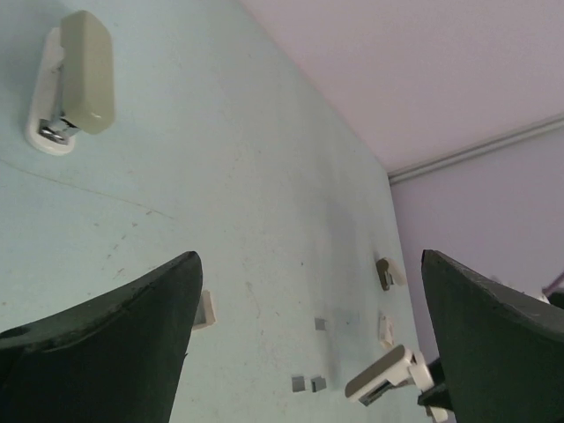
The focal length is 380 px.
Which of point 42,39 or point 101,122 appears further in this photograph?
point 42,39

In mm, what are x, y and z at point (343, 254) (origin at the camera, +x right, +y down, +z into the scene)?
(106, 73, 645)

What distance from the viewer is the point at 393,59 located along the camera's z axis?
685 millimetres

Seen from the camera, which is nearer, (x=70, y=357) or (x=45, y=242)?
(x=70, y=357)

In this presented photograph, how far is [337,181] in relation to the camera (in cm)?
71.0

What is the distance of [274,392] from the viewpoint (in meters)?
0.40

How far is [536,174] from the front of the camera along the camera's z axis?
2.812 ft

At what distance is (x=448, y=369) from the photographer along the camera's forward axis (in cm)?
11.5

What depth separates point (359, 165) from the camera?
847mm

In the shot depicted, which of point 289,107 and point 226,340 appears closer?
point 226,340

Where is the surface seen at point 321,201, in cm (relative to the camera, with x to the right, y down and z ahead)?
(6.6, -1.7, 62.7)

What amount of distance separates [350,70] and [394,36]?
10.1cm

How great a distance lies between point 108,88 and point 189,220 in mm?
141

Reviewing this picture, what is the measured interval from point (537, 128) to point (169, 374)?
103.2 centimetres

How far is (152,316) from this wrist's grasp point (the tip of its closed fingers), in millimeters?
64

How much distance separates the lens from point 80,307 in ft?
0.31

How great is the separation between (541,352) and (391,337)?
0.66 m

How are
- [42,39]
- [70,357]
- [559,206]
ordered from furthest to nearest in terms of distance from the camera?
[559,206] → [42,39] → [70,357]

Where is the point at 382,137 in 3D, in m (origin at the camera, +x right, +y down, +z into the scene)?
(0.247, -0.179, 0.905)

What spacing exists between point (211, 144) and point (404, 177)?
0.74 metres

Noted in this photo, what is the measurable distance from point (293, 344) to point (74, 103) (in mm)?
337

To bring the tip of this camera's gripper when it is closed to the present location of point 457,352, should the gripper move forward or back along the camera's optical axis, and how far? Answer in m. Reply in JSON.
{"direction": "back", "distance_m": 0.042}

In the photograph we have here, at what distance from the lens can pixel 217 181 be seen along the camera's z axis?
16.58 inches

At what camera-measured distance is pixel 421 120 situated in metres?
0.85

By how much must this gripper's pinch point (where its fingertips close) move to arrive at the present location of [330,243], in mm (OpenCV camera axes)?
(68, 34, 464)

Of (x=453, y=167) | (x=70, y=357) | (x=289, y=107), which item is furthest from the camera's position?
(x=453, y=167)

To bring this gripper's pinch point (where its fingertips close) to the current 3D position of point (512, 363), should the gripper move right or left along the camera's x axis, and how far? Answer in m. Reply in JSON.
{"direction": "right", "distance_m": 0.038}
